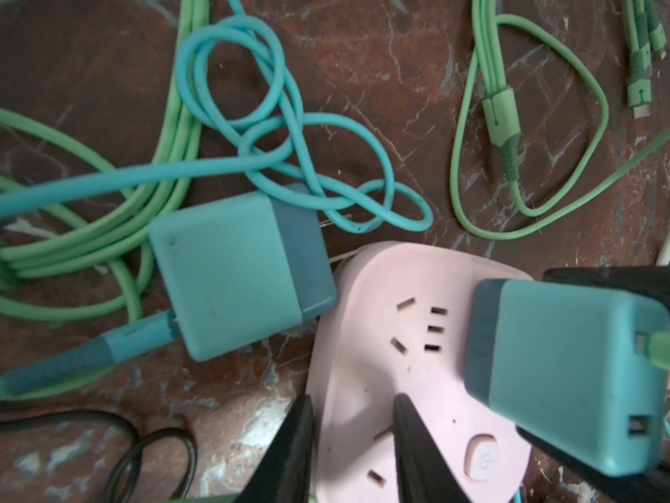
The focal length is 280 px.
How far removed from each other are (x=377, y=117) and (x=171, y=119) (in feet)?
0.26

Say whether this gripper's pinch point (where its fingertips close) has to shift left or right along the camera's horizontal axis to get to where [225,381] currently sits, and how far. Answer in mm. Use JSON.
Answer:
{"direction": "left", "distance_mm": 47}

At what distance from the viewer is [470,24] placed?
0.14 meters

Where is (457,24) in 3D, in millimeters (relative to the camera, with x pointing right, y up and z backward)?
(60, 103, -133)

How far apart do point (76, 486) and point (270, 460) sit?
0.261 ft

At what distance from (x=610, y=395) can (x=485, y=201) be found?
10.1 centimetres

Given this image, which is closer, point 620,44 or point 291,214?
point 291,214

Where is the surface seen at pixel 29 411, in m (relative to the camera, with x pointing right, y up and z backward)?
(-0.093, -0.046, -0.094)

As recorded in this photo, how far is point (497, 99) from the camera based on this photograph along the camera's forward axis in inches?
4.99

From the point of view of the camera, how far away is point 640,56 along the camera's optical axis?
168 millimetres

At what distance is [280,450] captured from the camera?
7.1 cm

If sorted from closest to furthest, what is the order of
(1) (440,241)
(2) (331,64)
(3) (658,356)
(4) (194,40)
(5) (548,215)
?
1. (3) (658,356)
2. (4) (194,40)
3. (2) (331,64)
4. (1) (440,241)
5. (5) (548,215)

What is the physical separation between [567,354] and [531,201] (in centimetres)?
11.3

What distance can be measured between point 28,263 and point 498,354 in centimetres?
13.9

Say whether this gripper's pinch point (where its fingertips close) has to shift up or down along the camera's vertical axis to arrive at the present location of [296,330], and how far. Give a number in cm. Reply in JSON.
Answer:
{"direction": "up", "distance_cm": 2.0}

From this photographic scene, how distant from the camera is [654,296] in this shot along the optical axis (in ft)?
0.23

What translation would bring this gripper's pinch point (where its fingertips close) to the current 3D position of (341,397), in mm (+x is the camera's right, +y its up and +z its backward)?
(-4, 7, 3)

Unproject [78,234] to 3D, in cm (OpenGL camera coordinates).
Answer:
(-7.2, 0.4, -8.5)

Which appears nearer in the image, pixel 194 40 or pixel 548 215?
pixel 194 40

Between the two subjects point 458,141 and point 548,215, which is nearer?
point 458,141

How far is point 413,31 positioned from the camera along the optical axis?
0.412 feet

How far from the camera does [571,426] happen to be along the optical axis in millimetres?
65

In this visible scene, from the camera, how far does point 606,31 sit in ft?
0.55

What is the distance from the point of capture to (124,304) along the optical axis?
9.6 centimetres

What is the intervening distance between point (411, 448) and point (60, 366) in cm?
9.2

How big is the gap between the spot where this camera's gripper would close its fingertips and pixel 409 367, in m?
0.02

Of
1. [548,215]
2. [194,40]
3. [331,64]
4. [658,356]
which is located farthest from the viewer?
[548,215]
